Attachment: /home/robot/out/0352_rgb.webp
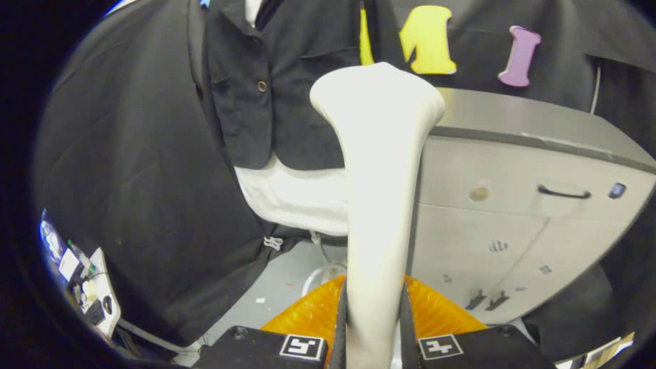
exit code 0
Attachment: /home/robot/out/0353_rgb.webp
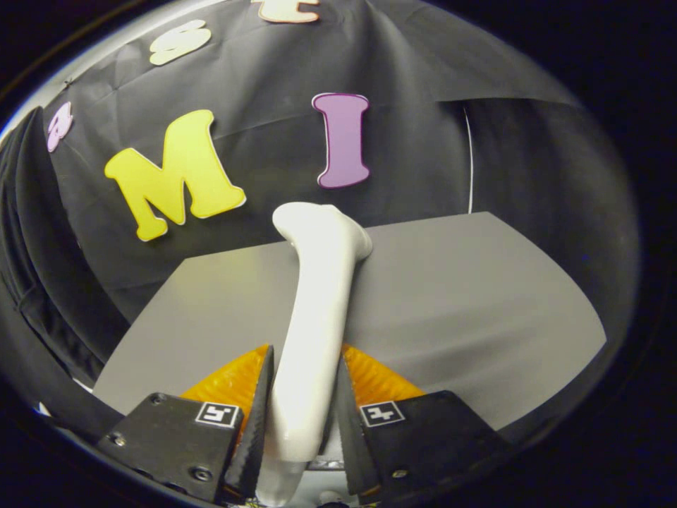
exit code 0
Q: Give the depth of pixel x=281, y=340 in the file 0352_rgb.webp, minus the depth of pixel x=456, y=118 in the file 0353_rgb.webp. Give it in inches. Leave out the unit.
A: -13.0
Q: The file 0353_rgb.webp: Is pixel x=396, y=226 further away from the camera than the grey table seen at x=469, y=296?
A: Yes
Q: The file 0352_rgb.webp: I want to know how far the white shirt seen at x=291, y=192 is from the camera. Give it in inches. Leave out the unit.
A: 18.4
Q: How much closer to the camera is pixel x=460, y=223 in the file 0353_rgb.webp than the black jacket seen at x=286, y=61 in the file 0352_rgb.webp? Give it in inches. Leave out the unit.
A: 3.0
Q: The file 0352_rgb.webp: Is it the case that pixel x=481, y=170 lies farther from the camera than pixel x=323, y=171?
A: No
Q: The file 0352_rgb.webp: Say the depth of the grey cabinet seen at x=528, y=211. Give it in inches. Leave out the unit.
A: 10.6
